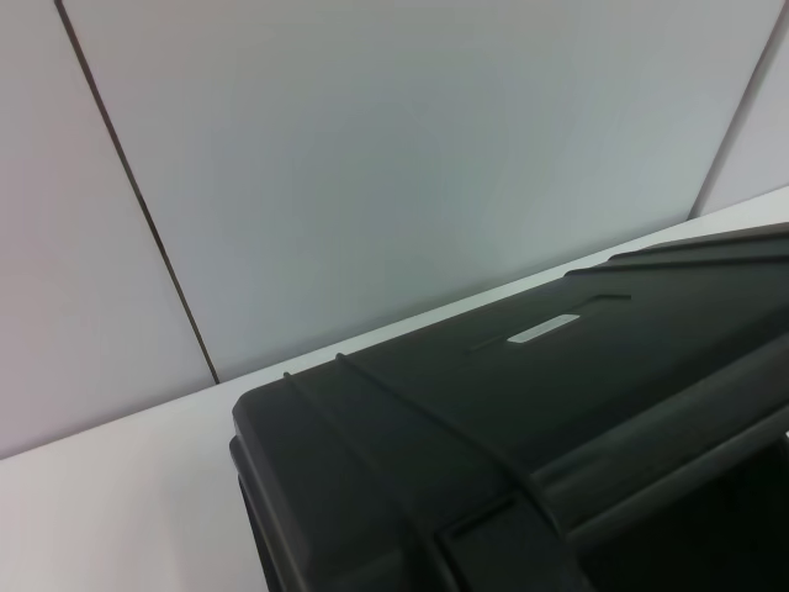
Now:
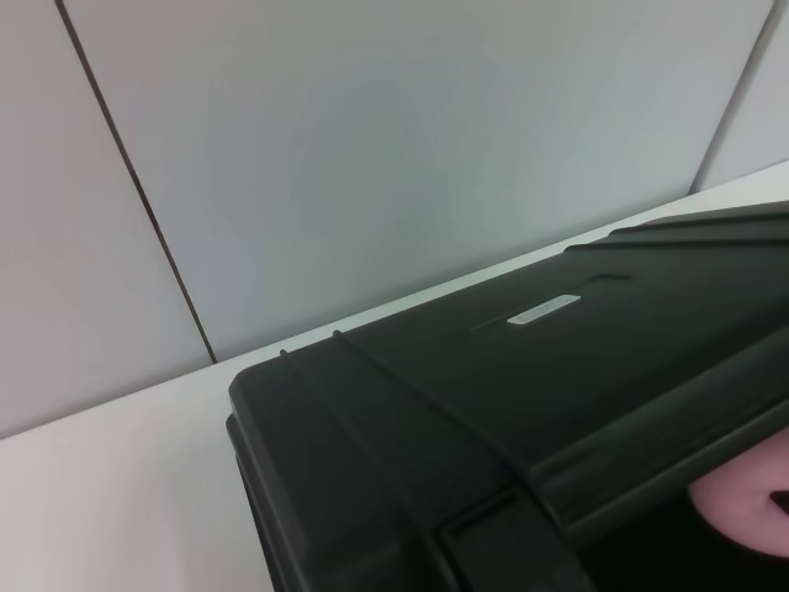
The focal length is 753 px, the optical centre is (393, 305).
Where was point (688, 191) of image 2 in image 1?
[688, 216]
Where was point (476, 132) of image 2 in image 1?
[479, 155]
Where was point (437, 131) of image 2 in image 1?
[441, 153]
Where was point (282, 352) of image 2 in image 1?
[286, 374]
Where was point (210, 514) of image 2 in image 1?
[210, 537]
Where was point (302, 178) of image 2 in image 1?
[307, 198]
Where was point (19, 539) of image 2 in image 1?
[16, 561]
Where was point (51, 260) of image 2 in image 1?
[55, 279]
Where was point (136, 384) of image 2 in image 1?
[136, 404]
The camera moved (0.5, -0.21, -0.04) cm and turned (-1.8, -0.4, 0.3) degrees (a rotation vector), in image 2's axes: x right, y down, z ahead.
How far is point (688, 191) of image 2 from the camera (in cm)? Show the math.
Same point in image 1: (688, 216)
Lens distortion: small
Without the rotation = (688, 216) rotated by (1.8, 0.4, -0.3) degrees = (695, 190)
Shift in x = 695 - 688 = 7 px, too small to triangulate
Depth ≈ 63.2 cm
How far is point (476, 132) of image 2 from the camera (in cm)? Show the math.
Same point in image 1: (479, 155)
Lens distortion: small
Without the rotation = (479, 155) rotated by (1.8, 0.4, -0.3) degrees = (484, 130)
Shift in x = 484 - 476 = 8 px, too small to triangulate
Depth ≈ 47.8 cm
